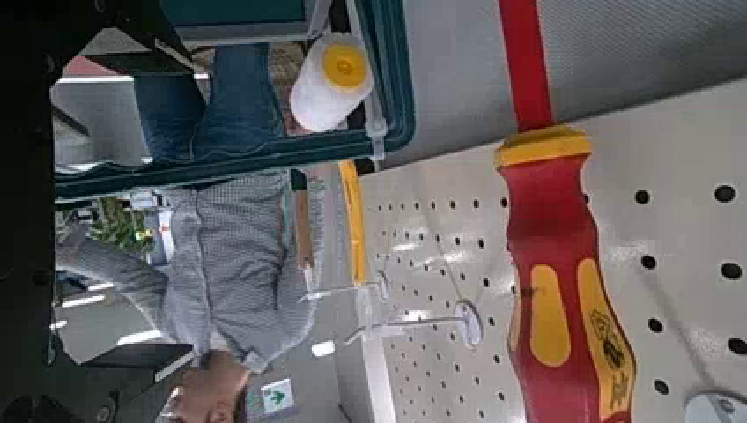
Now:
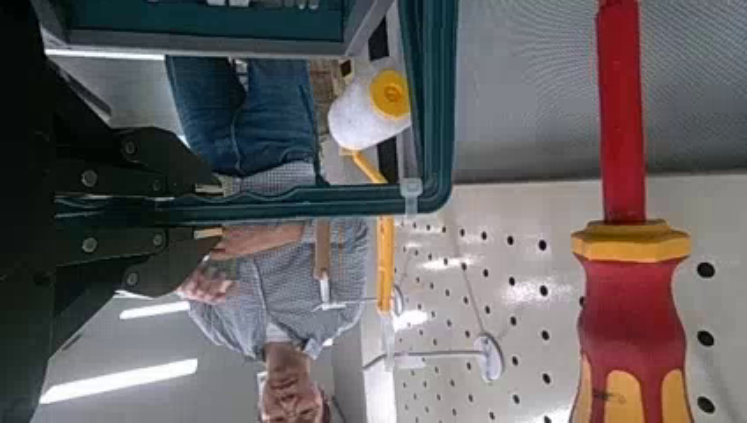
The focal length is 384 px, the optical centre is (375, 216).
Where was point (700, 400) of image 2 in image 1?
[651, 321]
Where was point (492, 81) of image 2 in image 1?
[449, 57]
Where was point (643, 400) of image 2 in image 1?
[562, 289]
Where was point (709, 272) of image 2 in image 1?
[644, 198]
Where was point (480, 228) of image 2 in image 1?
[448, 197]
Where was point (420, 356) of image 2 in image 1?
[400, 326]
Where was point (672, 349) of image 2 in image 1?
[582, 238]
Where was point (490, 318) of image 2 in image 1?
[466, 284]
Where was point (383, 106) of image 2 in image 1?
[337, 80]
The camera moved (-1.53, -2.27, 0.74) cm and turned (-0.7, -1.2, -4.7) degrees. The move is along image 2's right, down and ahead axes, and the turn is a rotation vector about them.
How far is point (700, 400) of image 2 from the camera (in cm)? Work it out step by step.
In image 1: (651, 321)
Lens distortion: small
Corrected for the turn = (651, 321) rotated by (0.7, 1.2, 4.7) degrees = (653, 340)
Shift in y = 340 − 400 = -60 px
Pixels from centre = 340 − 216 = 124 px
Depth = (focal length × move down − pixels from centre × move ahead) / shift = (384 × (-2.27) − 124 × 0.74) / (-60) = (-871.68 − 91.76) / (-60) = -963.44 / (-60) = 16.1 cm
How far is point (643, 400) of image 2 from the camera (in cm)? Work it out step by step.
In image 1: (562, 289)
Lens distortion: small
Corrected for the turn = (562, 289) rotated by (0.7, 1.2, 4.7) degrees = (565, 300)
Shift in y = 300 − 400 = -100 px
Pixels from centre = 300 − 216 = 84 px
Depth = (focal length × move down − pixels from centre × move ahead) / shift = (384 × (-2.27) − 84 × 0.74) / (-100) = (-871.68 − 62.16) / (-100) = -933.84 / (-100) = 9.3 cm
